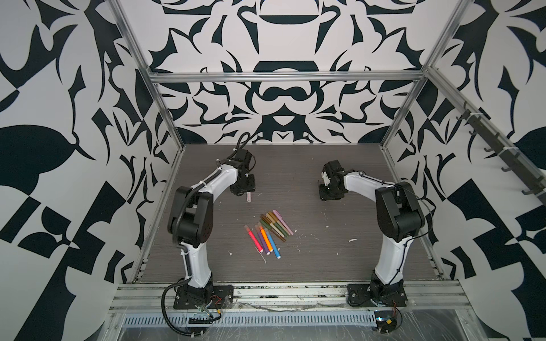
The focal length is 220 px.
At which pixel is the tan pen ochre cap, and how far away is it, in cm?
(269, 212), 95.5 cm
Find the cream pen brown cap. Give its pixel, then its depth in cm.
(262, 216), 94.3 cm
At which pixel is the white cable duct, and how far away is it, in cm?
(277, 318), 71.3 cm
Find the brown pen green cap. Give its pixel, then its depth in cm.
(267, 226), 91.5 cm
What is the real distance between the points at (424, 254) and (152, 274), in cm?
105.7
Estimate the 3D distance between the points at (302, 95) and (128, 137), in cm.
77.1
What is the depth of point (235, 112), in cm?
111.1
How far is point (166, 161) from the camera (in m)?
1.140
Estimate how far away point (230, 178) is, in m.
0.667
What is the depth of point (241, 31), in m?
0.822
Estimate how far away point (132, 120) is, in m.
0.866
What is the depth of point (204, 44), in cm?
85.7
